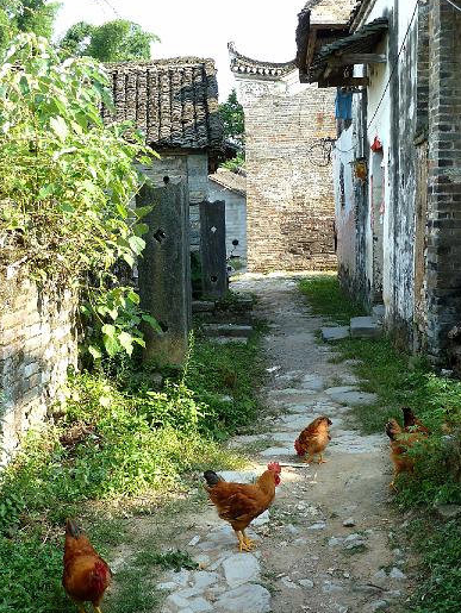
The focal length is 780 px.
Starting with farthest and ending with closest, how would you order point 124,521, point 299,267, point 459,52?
point 299,267, point 459,52, point 124,521

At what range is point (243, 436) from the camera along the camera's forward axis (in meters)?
7.10

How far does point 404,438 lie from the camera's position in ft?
17.4

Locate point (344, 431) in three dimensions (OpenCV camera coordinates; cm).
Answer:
(105, 115, 713)

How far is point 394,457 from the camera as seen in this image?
5.47 m

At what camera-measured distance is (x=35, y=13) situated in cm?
630

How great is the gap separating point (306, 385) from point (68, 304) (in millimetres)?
3142

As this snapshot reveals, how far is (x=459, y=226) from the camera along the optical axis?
8.04 meters

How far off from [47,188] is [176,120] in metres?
9.12

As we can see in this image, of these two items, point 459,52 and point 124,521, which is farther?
point 459,52

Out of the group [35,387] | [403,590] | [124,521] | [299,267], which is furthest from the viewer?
[299,267]

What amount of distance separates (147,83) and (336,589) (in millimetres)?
13395

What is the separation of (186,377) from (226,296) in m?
6.43

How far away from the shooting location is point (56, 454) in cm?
583

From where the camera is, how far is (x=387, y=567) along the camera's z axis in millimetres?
4417

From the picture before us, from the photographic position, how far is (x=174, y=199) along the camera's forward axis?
25.1 feet

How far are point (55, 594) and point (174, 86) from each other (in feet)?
43.5

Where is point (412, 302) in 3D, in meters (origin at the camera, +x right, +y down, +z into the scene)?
(2.15, -0.04, 9.20)

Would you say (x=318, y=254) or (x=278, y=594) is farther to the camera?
(x=318, y=254)

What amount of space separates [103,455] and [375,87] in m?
8.56

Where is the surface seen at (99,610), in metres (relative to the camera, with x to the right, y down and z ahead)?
(-0.67, 1.55, 3.91)

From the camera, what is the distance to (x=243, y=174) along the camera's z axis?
32.7 m

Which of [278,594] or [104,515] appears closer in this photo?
[278,594]
